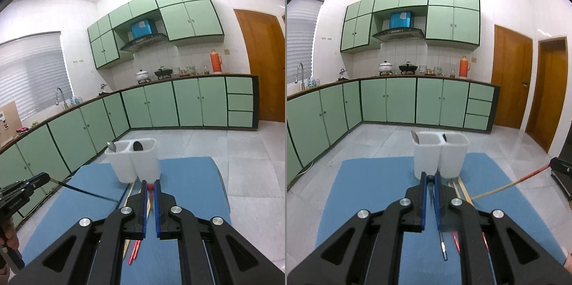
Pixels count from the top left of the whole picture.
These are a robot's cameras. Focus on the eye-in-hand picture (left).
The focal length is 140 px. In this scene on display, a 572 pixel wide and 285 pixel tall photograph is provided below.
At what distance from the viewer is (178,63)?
1997mm

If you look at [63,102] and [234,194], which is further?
[63,102]

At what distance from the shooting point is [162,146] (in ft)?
5.522

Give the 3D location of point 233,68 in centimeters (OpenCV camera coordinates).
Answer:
(142.7, -122.4, 156.0)

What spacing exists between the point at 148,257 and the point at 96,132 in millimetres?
1791

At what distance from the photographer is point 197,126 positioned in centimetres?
185.3

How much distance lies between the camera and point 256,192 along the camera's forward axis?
0.671 meters

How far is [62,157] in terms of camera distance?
1.398 metres

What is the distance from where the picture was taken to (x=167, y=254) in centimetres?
19.4

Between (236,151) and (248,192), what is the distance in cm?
56.8

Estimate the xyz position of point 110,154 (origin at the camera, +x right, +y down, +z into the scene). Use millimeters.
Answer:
(-92, 33, 379)

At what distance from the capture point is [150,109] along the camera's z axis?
6.925ft

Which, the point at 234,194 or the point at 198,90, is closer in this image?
the point at 234,194

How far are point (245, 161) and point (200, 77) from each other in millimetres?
1156

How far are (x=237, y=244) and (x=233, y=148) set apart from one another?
1.527 m

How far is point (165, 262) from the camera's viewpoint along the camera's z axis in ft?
0.580

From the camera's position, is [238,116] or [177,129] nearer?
[238,116]
